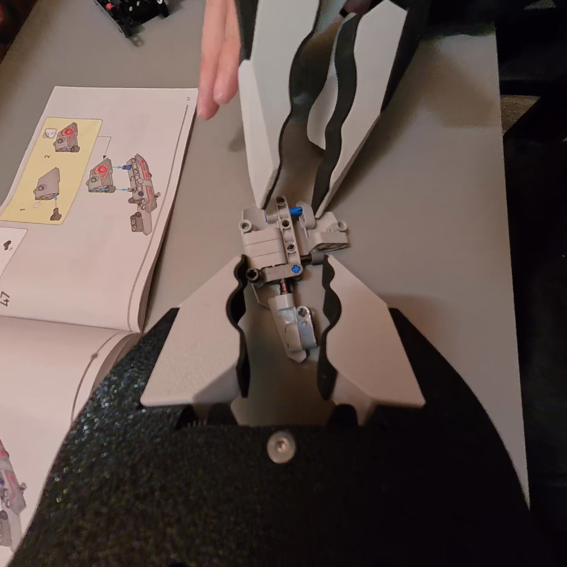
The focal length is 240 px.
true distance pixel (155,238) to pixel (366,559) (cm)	17
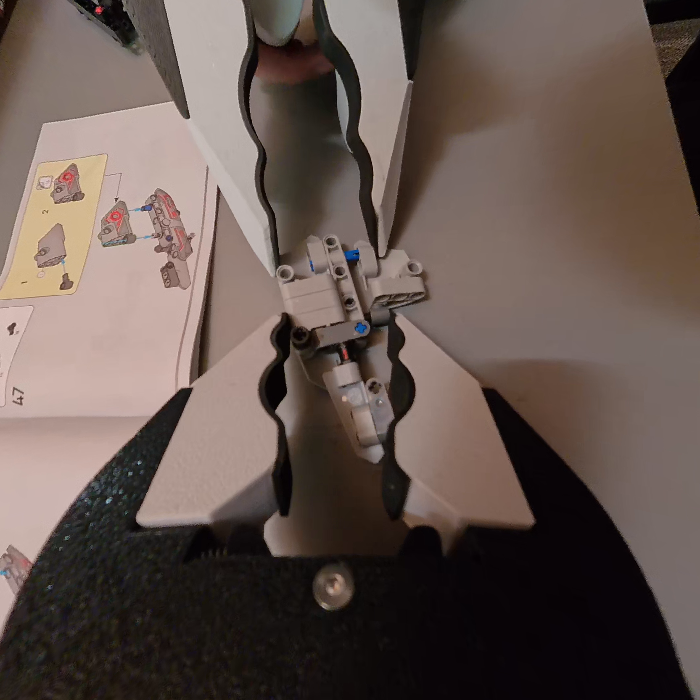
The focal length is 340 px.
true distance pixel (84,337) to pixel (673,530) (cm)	26
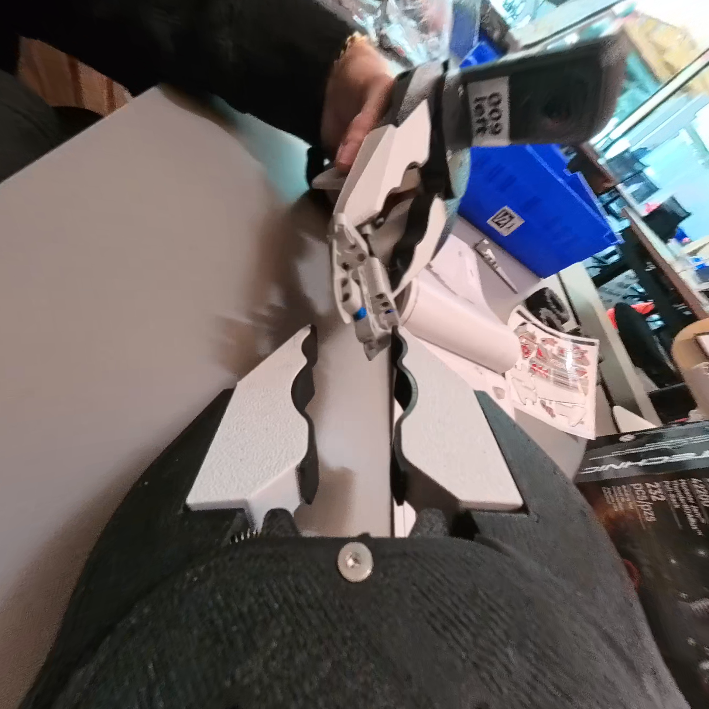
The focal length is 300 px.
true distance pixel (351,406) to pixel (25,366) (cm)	14
